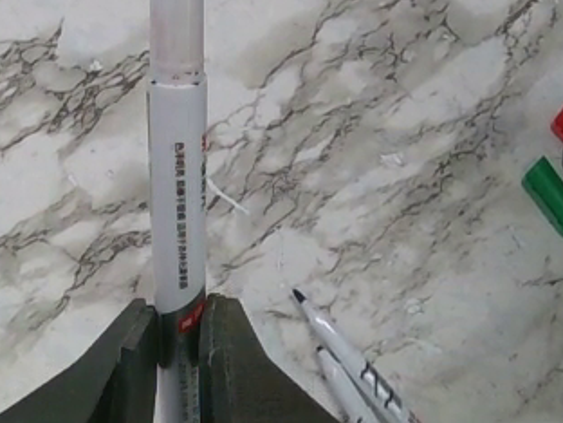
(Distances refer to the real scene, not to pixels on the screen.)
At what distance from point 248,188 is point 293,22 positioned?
9.1cm

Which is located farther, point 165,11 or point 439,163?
point 439,163

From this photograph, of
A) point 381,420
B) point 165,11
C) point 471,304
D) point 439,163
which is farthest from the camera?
point 439,163

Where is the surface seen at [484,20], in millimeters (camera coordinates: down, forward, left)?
(-94, 363, -100)

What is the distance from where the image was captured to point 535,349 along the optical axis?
0.31m

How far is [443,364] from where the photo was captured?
1.005ft

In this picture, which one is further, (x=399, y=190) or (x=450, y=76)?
(x=450, y=76)

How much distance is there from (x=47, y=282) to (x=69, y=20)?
13.2 centimetres

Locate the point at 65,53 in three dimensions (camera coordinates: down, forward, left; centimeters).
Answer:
(-7.7, 33.6, 10.5)

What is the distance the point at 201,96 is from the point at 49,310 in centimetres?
21.1

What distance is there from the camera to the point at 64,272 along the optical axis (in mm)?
302

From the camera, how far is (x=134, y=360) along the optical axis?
10.6cm

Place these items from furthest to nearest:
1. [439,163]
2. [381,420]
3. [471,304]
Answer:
1. [439,163]
2. [471,304]
3. [381,420]

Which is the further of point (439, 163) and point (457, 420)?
point (439, 163)

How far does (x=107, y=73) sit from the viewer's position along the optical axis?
335 mm

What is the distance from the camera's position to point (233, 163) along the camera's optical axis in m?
0.33

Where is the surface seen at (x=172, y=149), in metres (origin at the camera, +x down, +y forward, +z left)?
(-0.010, 0.116, 0.018)

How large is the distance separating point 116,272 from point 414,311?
0.428 ft

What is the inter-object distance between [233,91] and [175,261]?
0.22 m

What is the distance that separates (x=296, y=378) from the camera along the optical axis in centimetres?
29.8

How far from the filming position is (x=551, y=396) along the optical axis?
12.06 inches

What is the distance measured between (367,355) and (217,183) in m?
0.10

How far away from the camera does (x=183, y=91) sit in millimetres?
112
